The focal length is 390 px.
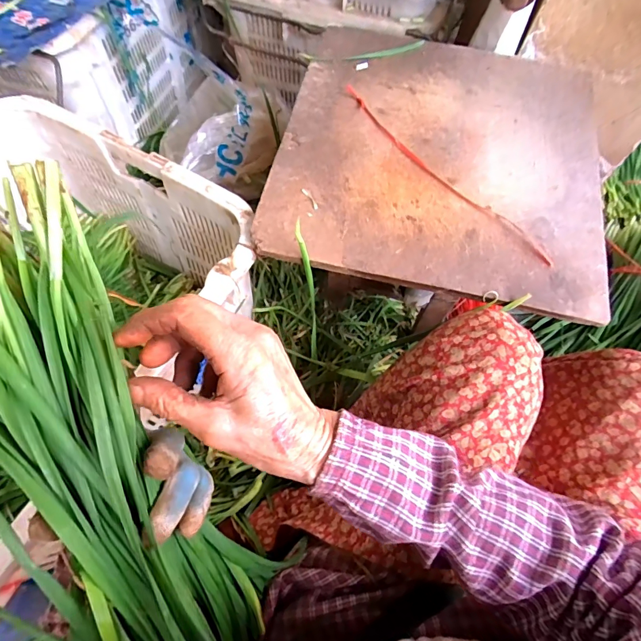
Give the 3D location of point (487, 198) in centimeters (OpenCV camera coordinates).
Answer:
(21.3, -15.6, 49.2)

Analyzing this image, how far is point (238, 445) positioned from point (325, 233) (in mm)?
308

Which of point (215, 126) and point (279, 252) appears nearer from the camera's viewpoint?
point (279, 252)

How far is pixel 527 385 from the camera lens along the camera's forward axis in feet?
1.246

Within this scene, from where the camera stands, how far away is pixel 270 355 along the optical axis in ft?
0.748

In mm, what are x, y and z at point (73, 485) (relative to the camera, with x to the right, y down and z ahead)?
(-141, 94, 220)

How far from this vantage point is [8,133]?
0.569 m

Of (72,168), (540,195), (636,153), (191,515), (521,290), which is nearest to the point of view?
(191,515)

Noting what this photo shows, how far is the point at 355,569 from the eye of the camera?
1.158 ft

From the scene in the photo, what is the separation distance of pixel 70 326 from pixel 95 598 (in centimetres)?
15.1

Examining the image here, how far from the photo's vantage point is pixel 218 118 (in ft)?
2.453

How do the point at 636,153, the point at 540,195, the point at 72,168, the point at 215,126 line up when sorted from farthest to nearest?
1. the point at 636,153
2. the point at 215,126
3. the point at 72,168
4. the point at 540,195

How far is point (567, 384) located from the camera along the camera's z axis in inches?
18.42

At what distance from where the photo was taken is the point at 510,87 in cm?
56.9

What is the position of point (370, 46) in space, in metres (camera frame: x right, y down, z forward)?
(0.078, -0.426, 0.602)

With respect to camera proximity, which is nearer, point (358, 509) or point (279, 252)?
point (358, 509)

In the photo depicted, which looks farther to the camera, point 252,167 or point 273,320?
point 252,167

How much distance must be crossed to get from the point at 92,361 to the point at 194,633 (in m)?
0.184

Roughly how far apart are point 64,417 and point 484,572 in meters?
0.269

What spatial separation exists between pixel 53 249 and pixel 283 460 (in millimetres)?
171

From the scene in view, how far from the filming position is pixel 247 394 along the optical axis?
0.215m

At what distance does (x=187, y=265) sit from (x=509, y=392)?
1.917ft

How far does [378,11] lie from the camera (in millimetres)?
698
